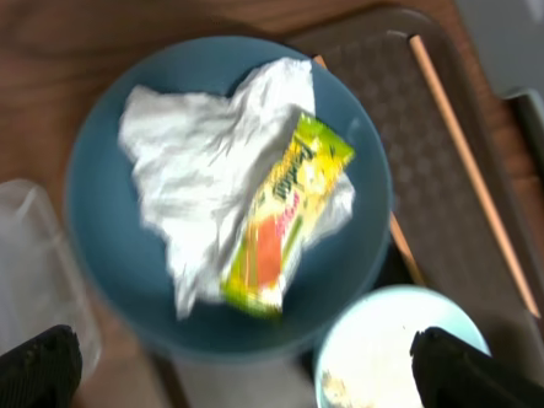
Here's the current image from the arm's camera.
Input: From the camera's point of view, is the point at [140, 280] or the point at [470, 230] farther away?
Output: point at [470, 230]
Input: How far are the point at [140, 280] and the point at [81, 102] from each other in cm?
Output: 13.6
Input: distance from camera to the point at [262, 363] in cm?
Output: 29.0
Input: Range to the point at [495, 197] in cm?
Output: 33.2
Input: Tell me the distance from the camera to the point at [81, 102]. In cm, please.
Output: 28.0
